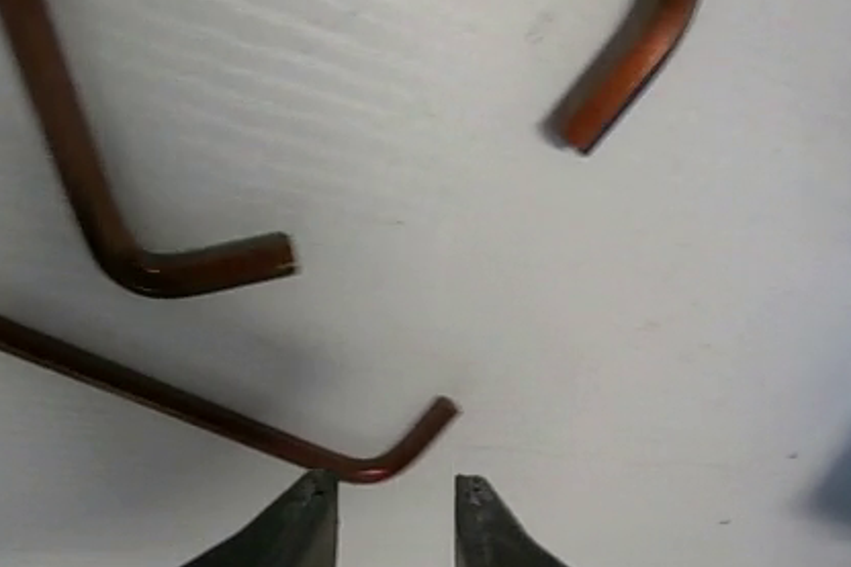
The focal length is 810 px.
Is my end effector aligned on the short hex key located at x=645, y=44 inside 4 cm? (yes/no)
No
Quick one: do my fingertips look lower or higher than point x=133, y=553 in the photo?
Higher
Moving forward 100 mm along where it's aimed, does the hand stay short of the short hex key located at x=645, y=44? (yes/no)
No
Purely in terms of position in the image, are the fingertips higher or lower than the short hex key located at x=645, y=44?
Lower
